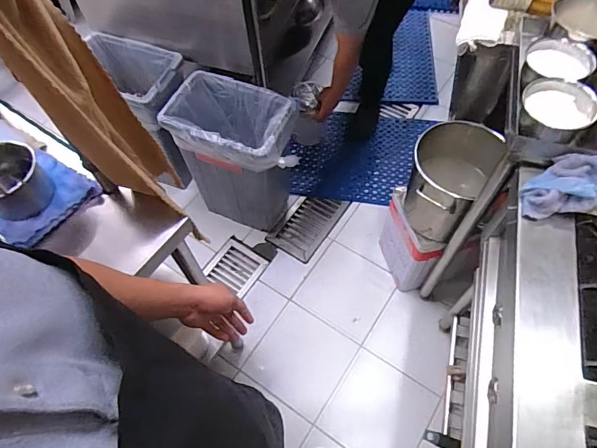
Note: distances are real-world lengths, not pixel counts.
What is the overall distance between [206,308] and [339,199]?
3.894 ft

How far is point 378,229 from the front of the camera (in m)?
1.683

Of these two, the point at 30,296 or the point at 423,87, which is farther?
the point at 423,87

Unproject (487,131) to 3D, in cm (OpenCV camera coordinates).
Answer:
(52.0, -25.4, 115.2)

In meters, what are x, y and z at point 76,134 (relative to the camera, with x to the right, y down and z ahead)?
(-0.315, -0.126, 0.591)

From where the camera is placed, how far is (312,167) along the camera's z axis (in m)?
1.838

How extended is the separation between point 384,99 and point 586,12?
118.8 centimetres

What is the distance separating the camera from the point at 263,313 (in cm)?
154.9

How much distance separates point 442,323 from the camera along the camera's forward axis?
1.481 m

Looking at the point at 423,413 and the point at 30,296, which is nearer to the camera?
the point at 30,296

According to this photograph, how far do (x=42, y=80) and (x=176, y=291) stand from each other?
1.059ft

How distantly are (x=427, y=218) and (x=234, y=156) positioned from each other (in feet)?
1.960

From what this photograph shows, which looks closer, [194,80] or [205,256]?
[194,80]

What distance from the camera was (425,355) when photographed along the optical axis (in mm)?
1442

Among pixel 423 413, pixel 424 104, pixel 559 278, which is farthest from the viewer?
pixel 424 104

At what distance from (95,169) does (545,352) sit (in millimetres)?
790

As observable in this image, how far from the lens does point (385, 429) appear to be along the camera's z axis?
132.8 cm

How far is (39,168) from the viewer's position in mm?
757

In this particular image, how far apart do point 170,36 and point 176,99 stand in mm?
235

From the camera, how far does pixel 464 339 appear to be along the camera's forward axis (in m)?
1.300

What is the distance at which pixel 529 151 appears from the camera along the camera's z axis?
80.5 centimetres

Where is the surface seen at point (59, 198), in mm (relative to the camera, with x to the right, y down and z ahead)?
(-429, -45, 747)

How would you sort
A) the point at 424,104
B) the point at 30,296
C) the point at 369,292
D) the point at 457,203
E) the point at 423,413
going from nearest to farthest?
the point at 30,296, the point at 457,203, the point at 423,413, the point at 369,292, the point at 424,104
